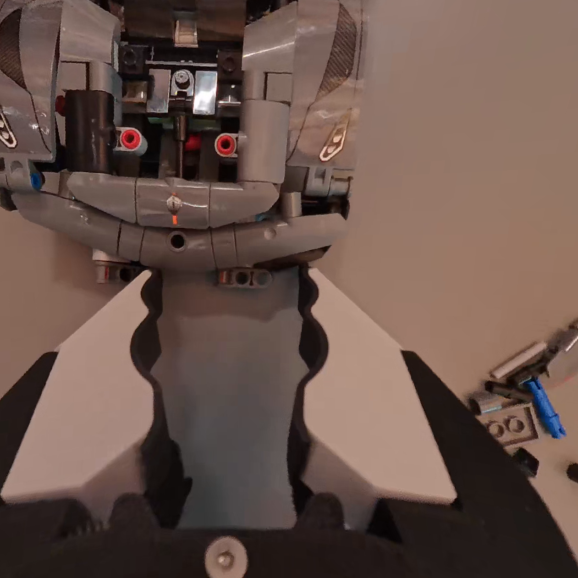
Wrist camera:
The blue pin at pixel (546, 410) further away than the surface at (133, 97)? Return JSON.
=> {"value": true}
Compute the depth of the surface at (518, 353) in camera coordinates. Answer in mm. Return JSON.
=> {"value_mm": 169}
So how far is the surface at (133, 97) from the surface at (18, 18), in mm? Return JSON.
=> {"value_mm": 38}
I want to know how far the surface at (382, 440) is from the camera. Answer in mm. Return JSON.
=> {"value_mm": 73}
